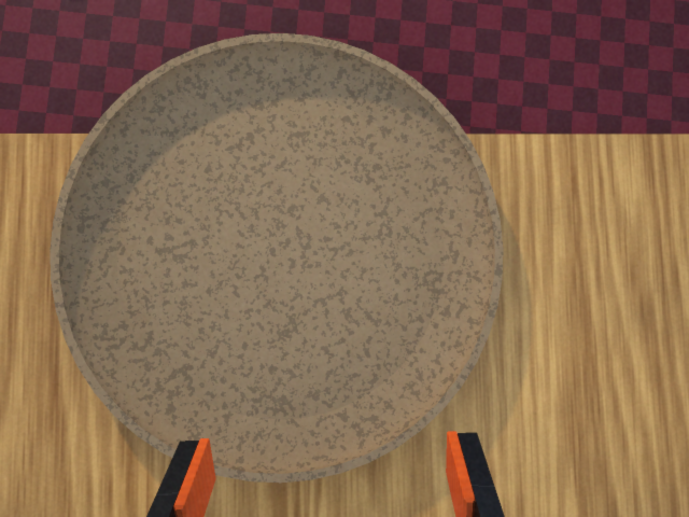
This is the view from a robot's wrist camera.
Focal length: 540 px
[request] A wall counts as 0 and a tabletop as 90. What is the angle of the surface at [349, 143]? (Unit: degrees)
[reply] 90 deg
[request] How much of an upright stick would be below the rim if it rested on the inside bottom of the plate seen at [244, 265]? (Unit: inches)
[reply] 0.4 in
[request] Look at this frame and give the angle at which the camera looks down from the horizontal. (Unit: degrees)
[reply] 85 deg
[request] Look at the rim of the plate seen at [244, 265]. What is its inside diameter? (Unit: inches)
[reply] 6.4 in
